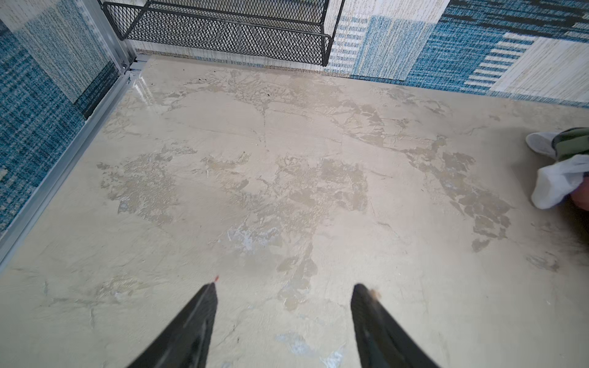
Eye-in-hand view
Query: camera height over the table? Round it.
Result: 26 centimeters
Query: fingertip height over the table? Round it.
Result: 16 centimeters
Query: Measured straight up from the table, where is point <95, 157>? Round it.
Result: 0 centimeters
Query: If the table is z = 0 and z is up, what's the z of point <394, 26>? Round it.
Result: 9 centimeters
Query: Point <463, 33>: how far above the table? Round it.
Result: 9 centimeters
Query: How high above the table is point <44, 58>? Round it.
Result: 6 centimeters
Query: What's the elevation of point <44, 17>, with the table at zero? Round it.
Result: 9 centimeters
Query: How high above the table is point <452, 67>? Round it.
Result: 3 centimeters
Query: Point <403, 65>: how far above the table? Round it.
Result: 2 centimeters
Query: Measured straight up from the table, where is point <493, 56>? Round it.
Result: 6 centimeters
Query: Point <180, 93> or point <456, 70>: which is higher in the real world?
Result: point <456, 70>
